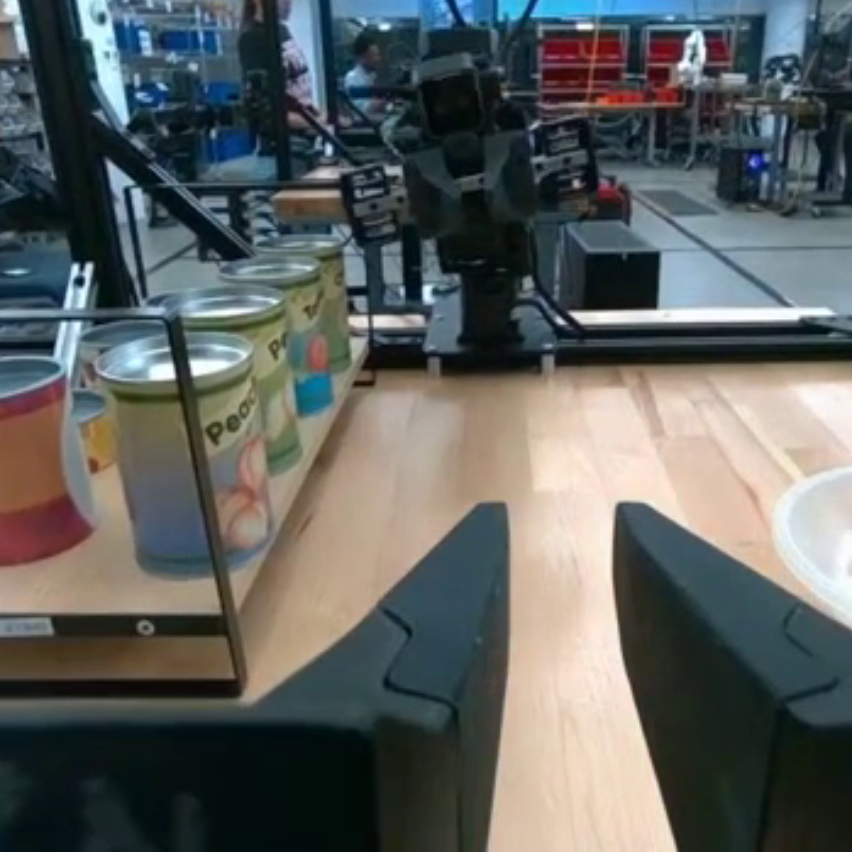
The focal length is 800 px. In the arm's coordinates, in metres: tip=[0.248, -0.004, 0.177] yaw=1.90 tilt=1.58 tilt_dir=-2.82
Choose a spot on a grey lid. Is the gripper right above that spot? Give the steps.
Grey lid: pixel (135, 364)
Where the gripper would land: below the picture
Gap right in the picture ≈ -0.170 m
Gap up in the picture ≈ 0.239 m
Picture right, in the arm's axes = (cos(yaw), sin(yaw)) = (cos(1.90), sin(1.90)) = (-0.323, 0.946)
Picture up, in the arm's axes = (-sin(yaw), cos(yaw)) = (-0.946, -0.323)
Move = gap right × picture right + gap up × picture up = -0.170 × (-0.323, 0.946) + 0.239 × (-0.946, -0.323) = (-0.171, -0.238) m
New position = tip + move = (0.248, -0.004) + (-0.171, -0.238) = (0.077, -0.242) m
Distance to move = √((-0.171)² + (-0.238)²) = 0.293 m
Lined up (within 0.02 m)? 0.293 ≥ 0.02, so no
